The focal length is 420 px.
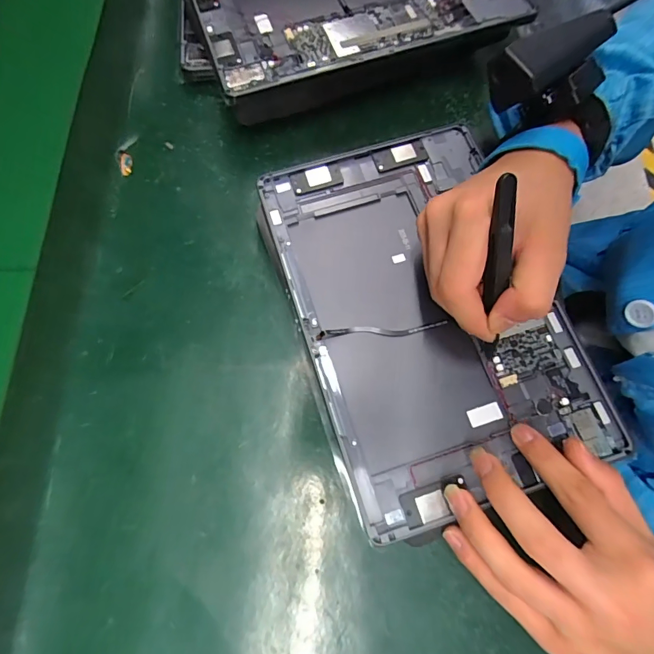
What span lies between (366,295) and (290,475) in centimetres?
12.9

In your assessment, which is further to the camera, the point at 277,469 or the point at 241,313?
the point at 241,313

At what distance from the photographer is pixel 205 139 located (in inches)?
13.74

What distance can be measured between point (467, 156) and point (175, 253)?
0.762ft

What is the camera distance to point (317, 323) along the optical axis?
0.274 meters

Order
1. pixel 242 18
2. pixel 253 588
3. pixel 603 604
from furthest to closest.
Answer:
pixel 242 18, pixel 253 588, pixel 603 604

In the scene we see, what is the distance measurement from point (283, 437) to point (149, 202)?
21.0 centimetres

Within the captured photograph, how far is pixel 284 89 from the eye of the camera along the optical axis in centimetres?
31.2

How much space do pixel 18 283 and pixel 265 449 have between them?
8.86 inches

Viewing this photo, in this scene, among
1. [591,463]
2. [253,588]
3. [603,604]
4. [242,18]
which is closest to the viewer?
[603,604]

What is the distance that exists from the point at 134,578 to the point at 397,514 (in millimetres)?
161

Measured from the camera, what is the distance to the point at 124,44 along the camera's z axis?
37.9 cm

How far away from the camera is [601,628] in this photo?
19.4 centimetres

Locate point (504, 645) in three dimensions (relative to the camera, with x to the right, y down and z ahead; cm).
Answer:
(10.3, 18.4, 24.1)

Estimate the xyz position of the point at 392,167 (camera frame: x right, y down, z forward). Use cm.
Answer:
(4.9, -11.9, 31.2)

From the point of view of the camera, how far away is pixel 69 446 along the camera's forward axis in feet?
0.884

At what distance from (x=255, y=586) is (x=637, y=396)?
0.925 feet

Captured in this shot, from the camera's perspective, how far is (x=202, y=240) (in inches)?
12.59

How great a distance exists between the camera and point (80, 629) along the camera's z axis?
0.240 meters

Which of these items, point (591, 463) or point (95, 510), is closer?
point (591, 463)

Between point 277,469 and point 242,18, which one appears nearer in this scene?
point 277,469

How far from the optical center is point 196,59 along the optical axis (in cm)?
35.4

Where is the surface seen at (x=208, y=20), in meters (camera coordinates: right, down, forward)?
(-0.095, -0.245, 0.333)
